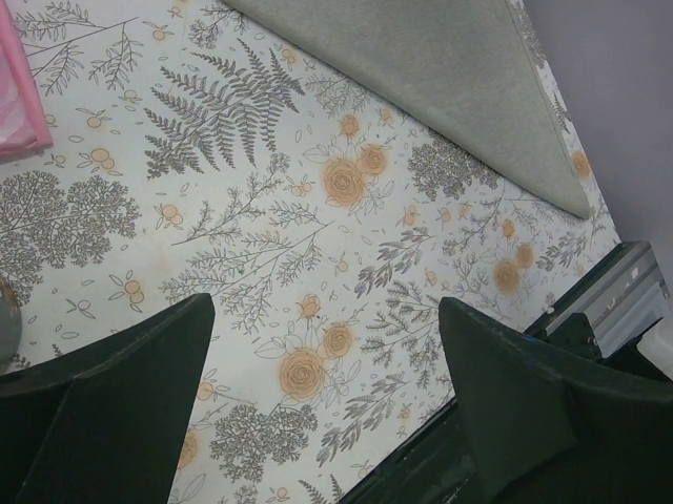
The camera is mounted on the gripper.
1. How far are point 333,340 and point 450,46 from each other? Report lengths in cm. No need to be exact. Leave out the unit.
35
2. How far are point 405,438 and point 33,35 from each other? Report lengths in cm. No need to be exact. Leave out the unit.
43
3. How far are point 250,331 and point 461,270 from each other? Report lengths in cm. No need to be exact. Leave out the unit.
23
4. What's the depth to point 405,438? Report lengths in cm. No need to be exact. Leave out the unit.
37
5. Give me the range from the camera to point 33,35. Report lengths in cm. No need to be exact. Leave out the unit.
28
6. I want to know how far point 250,331 is from the camera. Report lengths in cm. No need to be exact. Leave out the unit.
32
7. Which one is farther, camera-wise: point 333,340 or point 461,270?
point 461,270
